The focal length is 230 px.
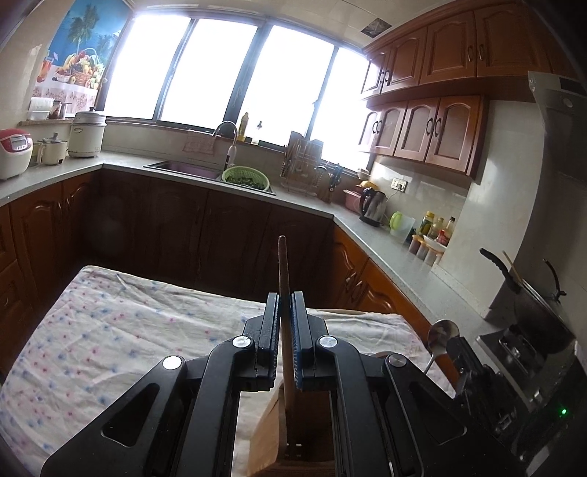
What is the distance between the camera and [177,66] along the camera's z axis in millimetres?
1373

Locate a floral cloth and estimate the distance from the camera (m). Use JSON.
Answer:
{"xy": [110, 330], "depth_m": 0.252}

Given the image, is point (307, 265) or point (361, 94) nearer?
point (307, 265)

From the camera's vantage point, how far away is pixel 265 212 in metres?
1.222

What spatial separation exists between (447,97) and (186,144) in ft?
5.701

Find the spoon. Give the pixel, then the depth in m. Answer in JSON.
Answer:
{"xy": [442, 332], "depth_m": 0.164}

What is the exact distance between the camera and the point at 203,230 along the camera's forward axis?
121.9 centimetres

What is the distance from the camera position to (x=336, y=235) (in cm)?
120.2

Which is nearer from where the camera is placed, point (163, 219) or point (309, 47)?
point (163, 219)

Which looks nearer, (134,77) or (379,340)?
(379,340)

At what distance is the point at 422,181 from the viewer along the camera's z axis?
50.52 inches

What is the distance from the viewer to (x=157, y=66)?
1315 millimetres

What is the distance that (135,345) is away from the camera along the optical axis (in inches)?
9.95

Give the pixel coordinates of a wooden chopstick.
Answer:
[284,271]

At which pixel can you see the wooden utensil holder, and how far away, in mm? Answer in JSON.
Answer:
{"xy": [279, 433], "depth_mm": 112}

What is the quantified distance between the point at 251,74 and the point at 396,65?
45.21 inches

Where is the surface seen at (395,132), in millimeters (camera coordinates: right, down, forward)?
(722, -696, 1204)

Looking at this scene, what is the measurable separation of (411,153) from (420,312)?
916 millimetres

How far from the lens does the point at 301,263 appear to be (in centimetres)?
136.0

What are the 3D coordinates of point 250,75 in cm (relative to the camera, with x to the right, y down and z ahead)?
(-27.1, -137.7, 151.2)

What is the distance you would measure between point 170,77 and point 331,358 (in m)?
2.187
